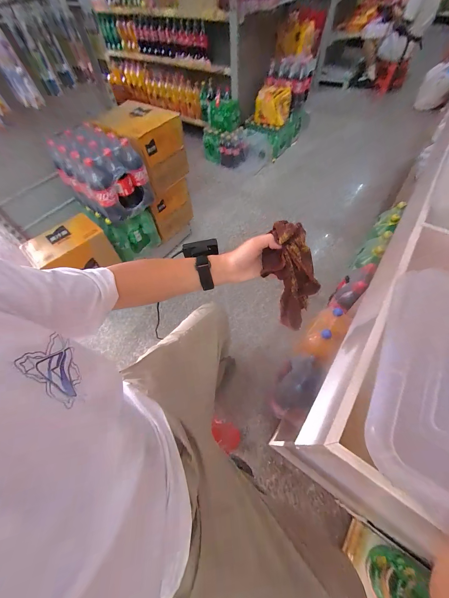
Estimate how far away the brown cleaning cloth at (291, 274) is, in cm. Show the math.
Edges: (273, 224), (301, 326)
Actual size ~ 19.5 cm
Apparent size = sqrt((301 - 273)**2 + (326 - 224)**2) = 106 px
Focal length ~ 230 px
Distance = focal length * actual size / apparent size = 230 * 19.5 / 106 = 42.3 cm
